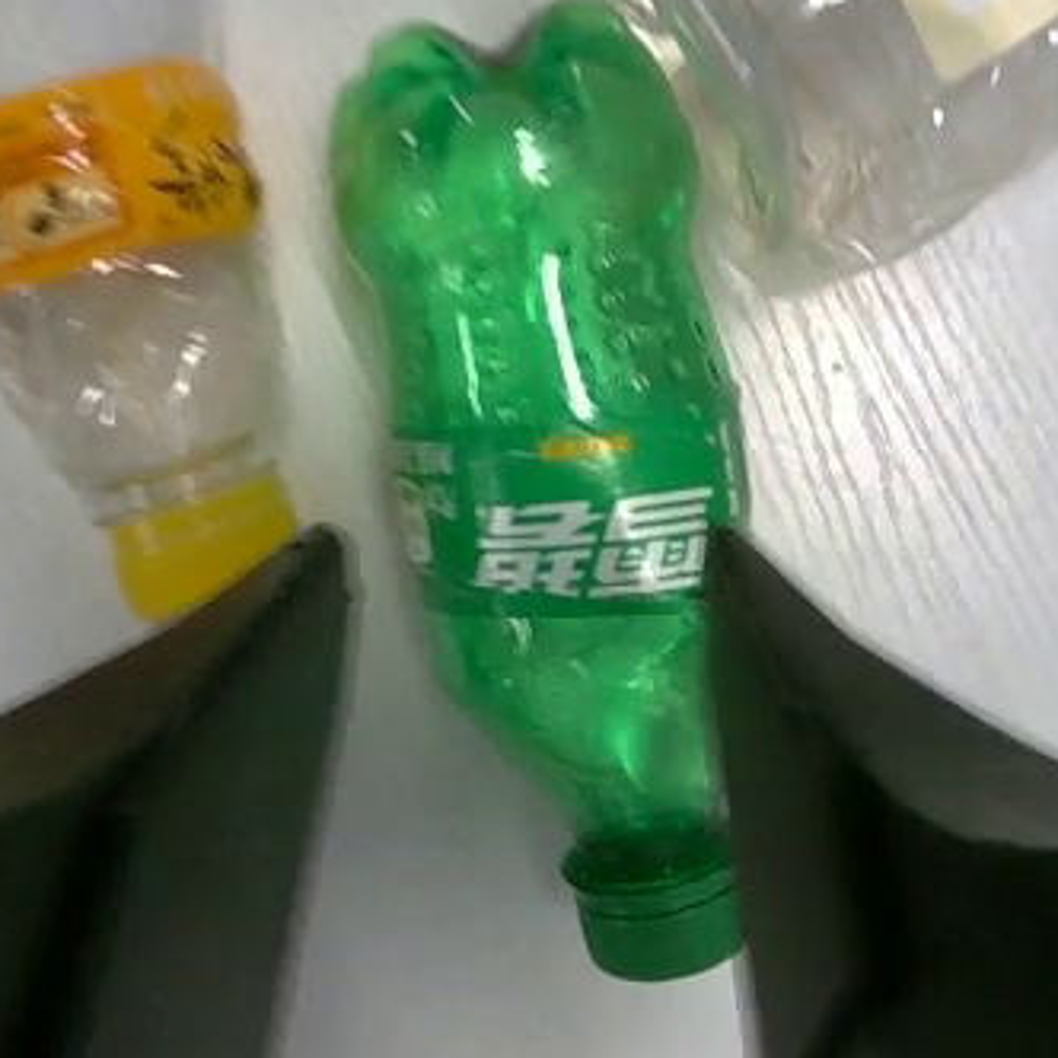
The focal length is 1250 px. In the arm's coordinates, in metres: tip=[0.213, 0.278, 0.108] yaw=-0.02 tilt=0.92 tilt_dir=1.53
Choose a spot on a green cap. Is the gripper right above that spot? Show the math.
Green cap: at (664, 925)
Where the gripper would land: (529, 535)
Gap right in the picture: about 0.022 m
Gap up in the picture: about -0.065 m
Picture right, in the arm's axes = (cos(yaw), sin(yaw)) = (cos(-0.02), sin(-0.02)) = (1.000, -0.020)
Picture up, in the arm's axes = (-sin(yaw), cos(yaw)) = (0.020, 1.000)
Move = gap right * picture right + gap up * picture up = 0.022 * (1.000, -0.020) + (-0.065) * (0.020, 1.000) = (0.021, -0.065) m
New position = tip + move = (0.213, 0.278) + (0.021, -0.065) = (0.234, 0.213) m
Distance to move = sqrt(0.021^2 + (-0.065)^2) = 0.068 m
Lined up (within 0.02 m)? 0.068 >= 0.02, so no
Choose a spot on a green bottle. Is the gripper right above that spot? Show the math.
Green bottle: at (517, 189)
Where the gripper would land: (529, 535)
Gap right in the picture: about -0.003 m
Gap up in the picture: about 0.054 m
Picture right, in the arm's axes = (cos(yaw), sin(yaw)) = (cos(-0.02), sin(-0.02)) = (1.000, -0.020)
Picture up, in the arm's axes = (-sin(yaw), cos(yaw)) = (0.020, 1.000)
Move = gap right * picture right + gap up * picture up = -0.003 * (1.000, -0.020) + 0.054 * (0.020, 1.000) = (-0.002, 0.054) m
New position = tip + move = (0.213, 0.278) + (-0.002, 0.054) = (0.211, 0.332) m
Distance to move = sqrt((-0.002)^2 + 0.054^2) = 0.054 m
Lined up (within 0.02 m)? 0.054 >= 0.02, so no
